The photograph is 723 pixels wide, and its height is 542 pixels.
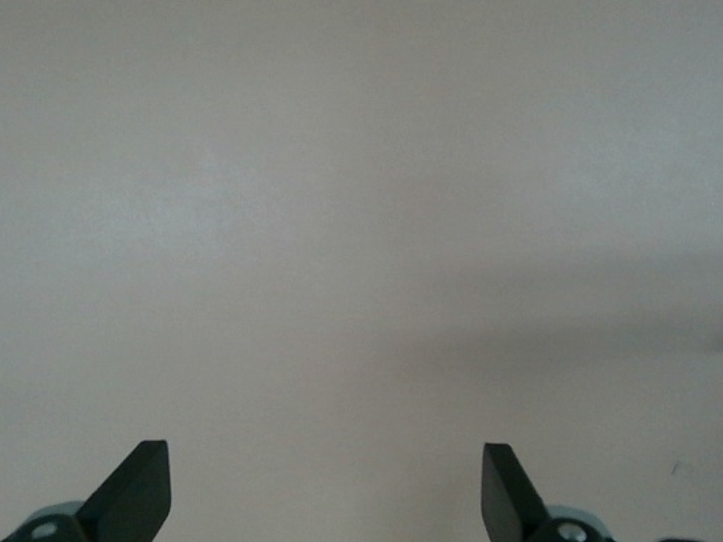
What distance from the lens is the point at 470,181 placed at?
631mm

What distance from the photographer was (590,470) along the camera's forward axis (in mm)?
655

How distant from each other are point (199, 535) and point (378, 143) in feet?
1.750

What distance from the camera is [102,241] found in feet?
2.073

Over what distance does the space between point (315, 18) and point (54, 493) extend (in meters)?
0.661

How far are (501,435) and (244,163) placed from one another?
45.4cm

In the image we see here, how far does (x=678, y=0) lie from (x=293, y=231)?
0.526 metres

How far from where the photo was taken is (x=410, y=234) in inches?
24.98

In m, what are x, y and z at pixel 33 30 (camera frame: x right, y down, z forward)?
(-0.383, -0.281, 0.614)

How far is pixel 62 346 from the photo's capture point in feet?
2.100

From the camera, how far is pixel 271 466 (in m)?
0.653

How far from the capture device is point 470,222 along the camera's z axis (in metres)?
0.634

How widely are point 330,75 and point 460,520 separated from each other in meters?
0.565

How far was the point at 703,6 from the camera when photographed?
2.029 ft

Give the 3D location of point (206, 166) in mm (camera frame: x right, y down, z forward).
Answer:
(-184, -124, 627)

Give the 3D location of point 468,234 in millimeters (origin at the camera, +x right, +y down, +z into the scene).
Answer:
(128, -43, 635)

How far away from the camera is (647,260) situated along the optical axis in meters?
0.639

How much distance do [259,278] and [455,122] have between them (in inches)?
11.68
